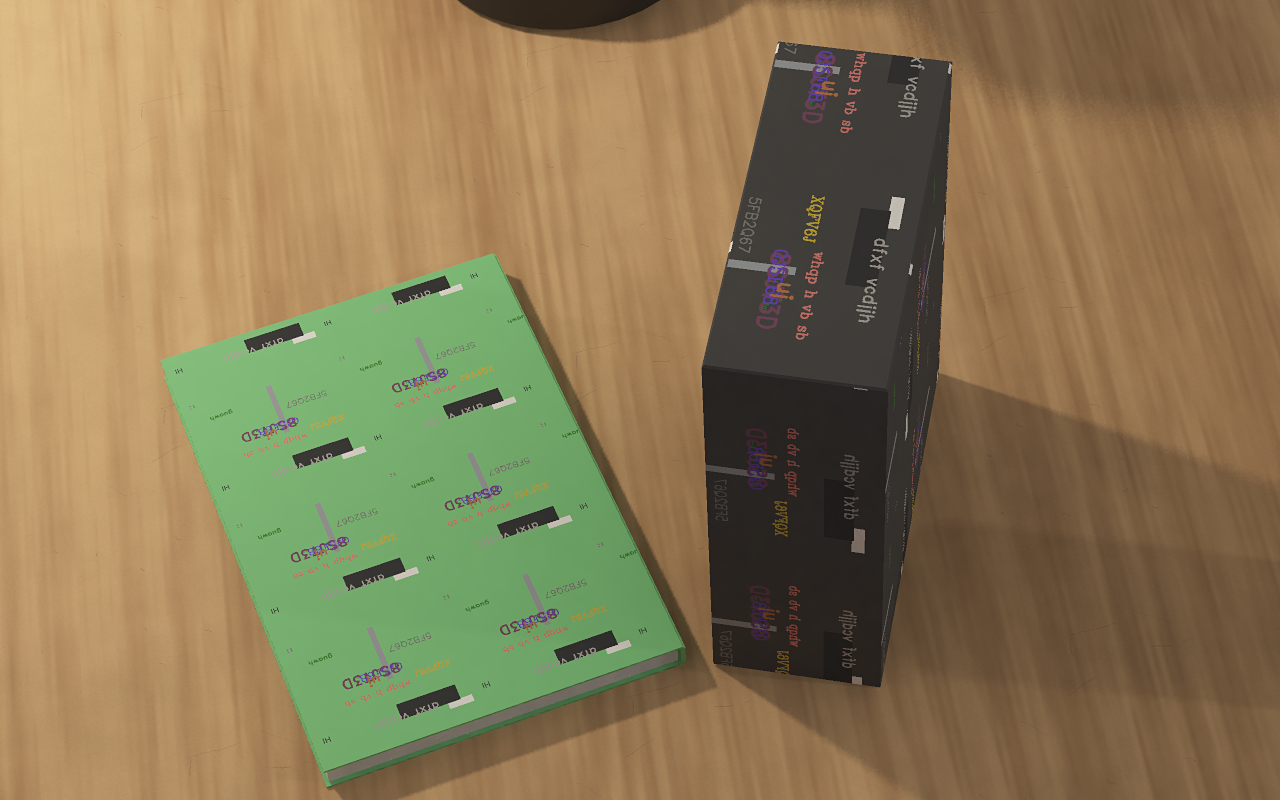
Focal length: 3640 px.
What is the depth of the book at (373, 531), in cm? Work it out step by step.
Physical size ≈ 14.7 cm
Edges: (245, 582), (587, 446)
Apparent size = √((587 − 245)² + (582 − 446)²) = 368 px
Depth = focal length × physical size / apparent size = 3640 × 14.7 / 368 = 145.4 cm
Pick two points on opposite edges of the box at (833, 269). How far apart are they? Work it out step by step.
Physical size ≈ 24.0 cm
Edges: (776, 672), (865, 52)
Apparent size = √((865 − 776)² + (672 − 52)²) = 626 px
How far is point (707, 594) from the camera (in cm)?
142.0
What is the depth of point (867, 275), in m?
1.27
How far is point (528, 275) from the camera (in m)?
1.52
